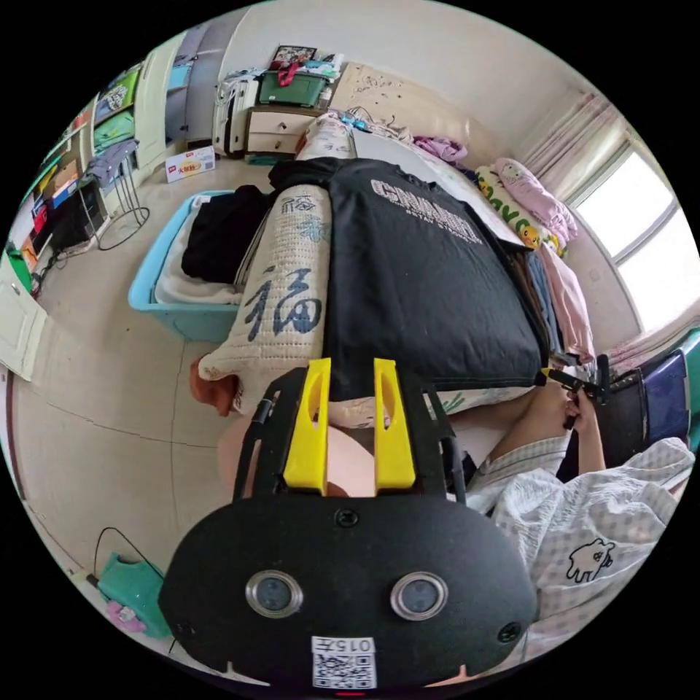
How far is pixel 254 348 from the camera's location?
0.760ft

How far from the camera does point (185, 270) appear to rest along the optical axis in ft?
1.46

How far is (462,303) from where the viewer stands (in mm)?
355

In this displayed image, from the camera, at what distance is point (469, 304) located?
1.195ft

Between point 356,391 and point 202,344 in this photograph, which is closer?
point 356,391

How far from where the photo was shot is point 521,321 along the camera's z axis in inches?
17.97

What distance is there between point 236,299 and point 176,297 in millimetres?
206

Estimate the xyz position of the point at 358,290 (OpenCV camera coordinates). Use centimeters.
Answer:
(0.8, -8.9, 26.5)

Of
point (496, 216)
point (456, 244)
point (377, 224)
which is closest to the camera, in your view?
point (377, 224)

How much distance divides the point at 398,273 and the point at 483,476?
56.7 cm

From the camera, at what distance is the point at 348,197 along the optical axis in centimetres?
37.8

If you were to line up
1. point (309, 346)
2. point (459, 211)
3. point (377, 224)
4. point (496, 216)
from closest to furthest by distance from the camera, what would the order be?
1. point (309, 346)
2. point (377, 224)
3. point (459, 211)
4. point (496, 216)

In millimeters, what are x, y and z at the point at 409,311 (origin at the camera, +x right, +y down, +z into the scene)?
(82, -65, 286)

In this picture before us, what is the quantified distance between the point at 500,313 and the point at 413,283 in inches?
10.84

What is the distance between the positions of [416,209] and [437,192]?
0.34 m

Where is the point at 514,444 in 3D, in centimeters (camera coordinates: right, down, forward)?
(49.5, 26.7, 47.5)

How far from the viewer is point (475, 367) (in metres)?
0.32

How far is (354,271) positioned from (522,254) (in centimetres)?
75.9

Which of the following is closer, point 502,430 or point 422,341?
point 422,341

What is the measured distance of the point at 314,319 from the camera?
0.791 feet

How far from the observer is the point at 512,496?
0.794ft

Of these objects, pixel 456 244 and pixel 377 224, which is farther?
pixel 456 244

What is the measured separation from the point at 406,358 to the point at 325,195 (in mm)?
396
